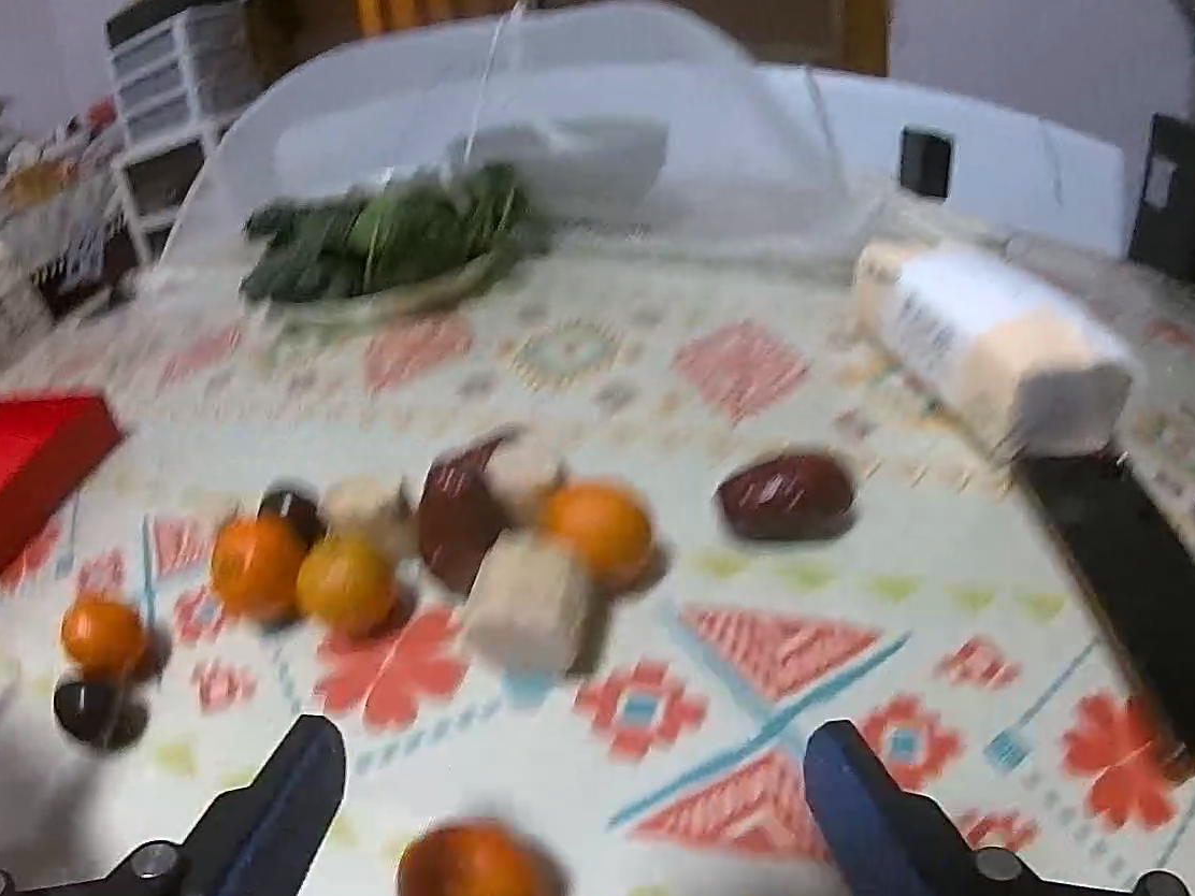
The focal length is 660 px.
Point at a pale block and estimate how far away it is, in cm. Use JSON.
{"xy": [530, 609], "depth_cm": 18.1}
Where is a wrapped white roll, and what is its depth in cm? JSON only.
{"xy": [992, 346], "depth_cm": 23.2}
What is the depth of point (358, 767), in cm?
18.0
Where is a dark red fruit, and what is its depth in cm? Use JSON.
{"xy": [782, 496], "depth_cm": 21.7}
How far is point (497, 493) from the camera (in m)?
0.219
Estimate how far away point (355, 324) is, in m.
0.392
